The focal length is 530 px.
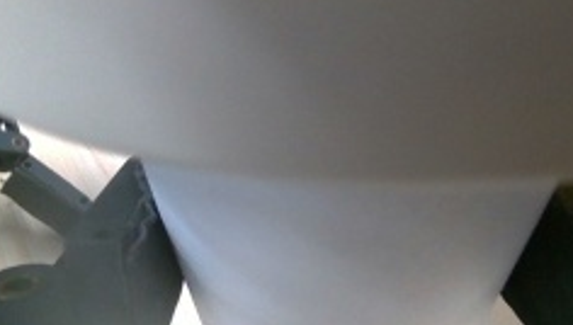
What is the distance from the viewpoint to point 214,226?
6.3 centimetres

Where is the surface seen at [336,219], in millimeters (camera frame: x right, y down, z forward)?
(5, 6, 56)

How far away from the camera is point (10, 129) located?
0.23 meters

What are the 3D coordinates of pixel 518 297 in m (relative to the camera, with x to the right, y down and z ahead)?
(0.038, 0.022, 0.087)

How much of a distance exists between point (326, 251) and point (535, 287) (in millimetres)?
43

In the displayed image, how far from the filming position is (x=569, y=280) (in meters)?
0.07

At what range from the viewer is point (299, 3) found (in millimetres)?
44

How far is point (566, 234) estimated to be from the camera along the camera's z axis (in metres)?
0.08

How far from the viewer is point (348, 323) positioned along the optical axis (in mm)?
70

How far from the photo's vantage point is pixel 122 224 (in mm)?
74

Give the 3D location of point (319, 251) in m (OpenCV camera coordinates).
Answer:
(0.004, 0.010, 0.060)

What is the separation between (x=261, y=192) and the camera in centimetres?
5.5

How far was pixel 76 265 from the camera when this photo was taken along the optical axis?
0.07 meters
